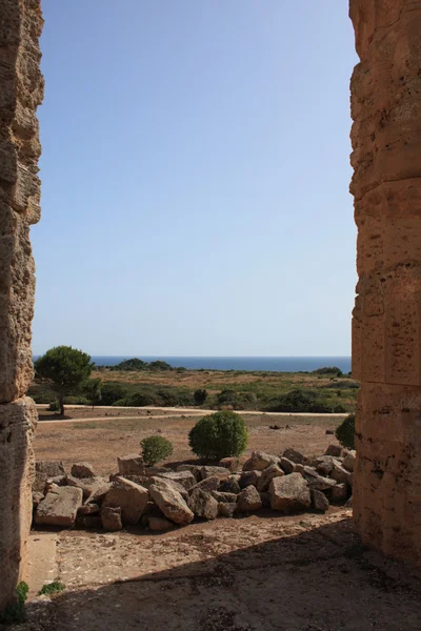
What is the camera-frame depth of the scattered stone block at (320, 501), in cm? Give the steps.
Edges: (318, 489), (318, 513)
Real size parallel to the image plane ~ 35.7 cm
Size in pixels = 513 - 489 = 24 px
Focal length ~ 540 px
Depth = focal length * real size / size in pixels = 540 * 35.7 / 24 = 803.2 cm
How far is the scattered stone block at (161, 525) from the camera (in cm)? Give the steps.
Edges: (147, 524), (172, 524)
Real size parallel to the image plane ~ 35.0 cm
Size in pixels = 172 - 147 = 25 px
Depth = focal length * real size / size in pixels = 540 * 35.0 / 25 = 756.0 cm
